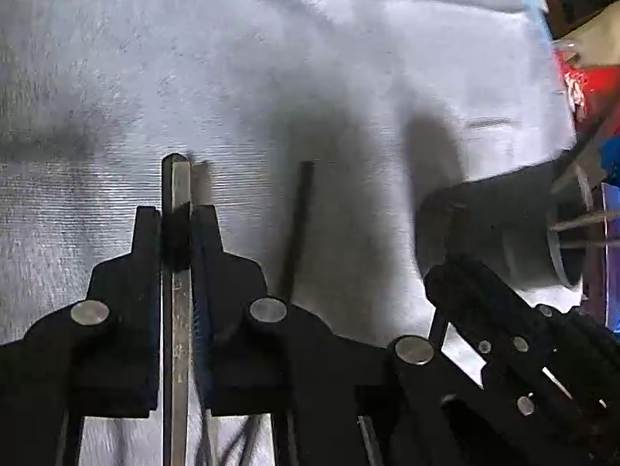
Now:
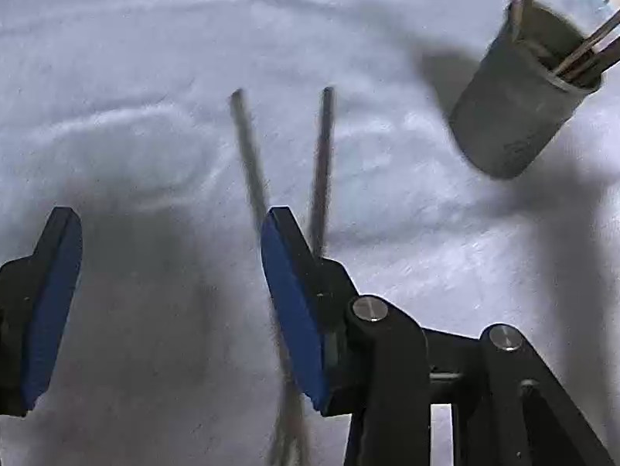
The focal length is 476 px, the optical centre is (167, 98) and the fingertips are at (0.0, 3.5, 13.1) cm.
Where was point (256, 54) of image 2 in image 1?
[225, 85]
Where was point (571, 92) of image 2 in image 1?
[560, 279]
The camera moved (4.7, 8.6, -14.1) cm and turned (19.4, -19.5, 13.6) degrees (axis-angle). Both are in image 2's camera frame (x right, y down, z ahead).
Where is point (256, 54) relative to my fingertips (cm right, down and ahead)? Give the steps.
Same point in image 1: (225, 85)
Lens distortion: small
With the camera's turn undone = (225, 85) rotated by (-19.4, 19.5, -13.6) degrees = (427, 221)
Parallax in x = 427 - 256 = 171 px
Pixels from centre = 427 - 167 = 260 px
Depth = (focal length · move right - pixels from centre · move ahead) / parallax = (476 · 4.7 - 260 · (-14.1)) / 171 = (2237.2 - (-3666)) / 171 = 5903.2 / 171 = 34.5 cm
Right of the camera = (x - centre x) · depth / focal length = (256 - 167) · 34.5 / 476 = 6.5 cm
Down from the camera = (y - centre y) · depth / focal length = (54 - 98) · 34.5 / 476 = -3.2 cm
From the fingertips = (right, down, depth) - fingertips = (6.5, -3.2, 34.5) - (0.0, 3.5, 13.1) = (6.5, -6.7, 21.4) cm
If I closed now, would that point be between the fingertips? no
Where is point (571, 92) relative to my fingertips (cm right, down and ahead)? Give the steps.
Same point in image 1: (560, 279)
Lens distortion: too large to triangulate
Estimated depth ≈ 19.8 cm
Right of the camera ≈ 23.1 cm
Down from the camera ≈ -0.4 cm
From the fingertips = (right, down, depth) - fingertips = (23.1, -0.4, 19.8) - (0.0, 3.5, 13.1) = (23.1, -3.9, 6.7) cm
If I closed now, would that point be between the fingertips? no
